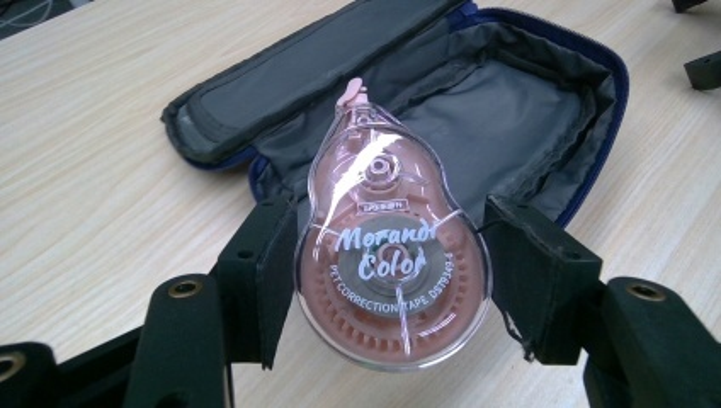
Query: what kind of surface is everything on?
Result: a light wood-grain tabletop
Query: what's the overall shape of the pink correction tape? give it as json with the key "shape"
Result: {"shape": "teardrop"}
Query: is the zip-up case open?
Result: yes, the case is lying open.
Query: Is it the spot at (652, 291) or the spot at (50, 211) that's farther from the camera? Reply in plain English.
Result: Of the spot at (652, 291) and the spot at (50, 211), the camera is farther from the spot at (50, 211).
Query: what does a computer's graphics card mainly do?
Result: renders images for the screen
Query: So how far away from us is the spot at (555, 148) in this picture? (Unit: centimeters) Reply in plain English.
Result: The spot at (555, 148) sits 21.4 centimetres from the camera.
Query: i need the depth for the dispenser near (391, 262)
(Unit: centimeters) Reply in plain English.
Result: The estimated depth of the dispenser near (391, 262) from the camera is 7.8 centimetres.
